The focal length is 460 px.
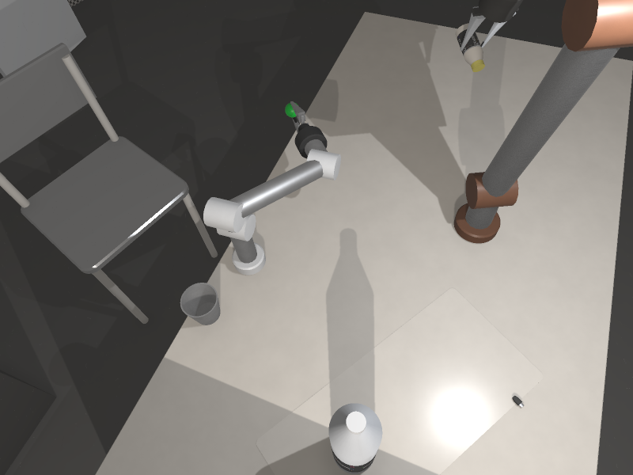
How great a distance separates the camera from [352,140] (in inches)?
55.50

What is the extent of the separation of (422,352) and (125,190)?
44.42 inches

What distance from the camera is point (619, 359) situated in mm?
1641

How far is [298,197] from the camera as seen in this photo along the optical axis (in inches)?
51.43

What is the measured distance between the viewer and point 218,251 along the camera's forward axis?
1.974 meters

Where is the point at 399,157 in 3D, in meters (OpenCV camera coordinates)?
(0.247, -0.238, 1.364)

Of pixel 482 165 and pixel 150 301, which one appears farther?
pixel 150 301

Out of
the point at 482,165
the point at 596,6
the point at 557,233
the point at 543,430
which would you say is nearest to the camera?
the point at 596,6

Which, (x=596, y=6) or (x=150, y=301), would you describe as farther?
(x=150, y=301)

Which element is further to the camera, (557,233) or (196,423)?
(557,233)

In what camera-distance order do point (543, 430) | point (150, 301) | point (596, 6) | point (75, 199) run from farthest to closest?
point (150, 301), point (75, 199), point (543, 430), point (596, 6)

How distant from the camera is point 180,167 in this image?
2.240 m

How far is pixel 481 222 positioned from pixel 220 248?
117.4cm

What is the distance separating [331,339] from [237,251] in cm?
30.7

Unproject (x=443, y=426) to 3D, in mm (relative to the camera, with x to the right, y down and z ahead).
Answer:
(266, 396, 966)

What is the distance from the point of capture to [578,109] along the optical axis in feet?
4.671

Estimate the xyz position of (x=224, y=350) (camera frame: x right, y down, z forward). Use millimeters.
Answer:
(-216, 265, 1082)

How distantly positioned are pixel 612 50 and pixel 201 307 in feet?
3.140

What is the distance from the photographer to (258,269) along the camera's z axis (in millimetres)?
1173

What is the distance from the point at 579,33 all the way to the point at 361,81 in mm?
998

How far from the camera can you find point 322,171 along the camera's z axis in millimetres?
1075

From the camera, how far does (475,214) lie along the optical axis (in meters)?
1.135

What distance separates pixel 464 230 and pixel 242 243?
562 millimetres
